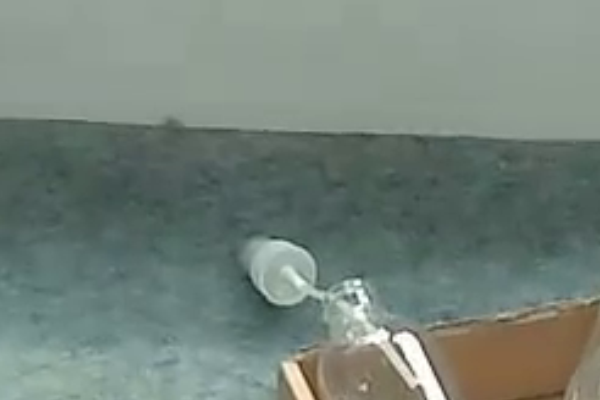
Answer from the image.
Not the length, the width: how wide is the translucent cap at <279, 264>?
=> 26 millimetres
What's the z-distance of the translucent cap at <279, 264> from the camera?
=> 421 millimetres
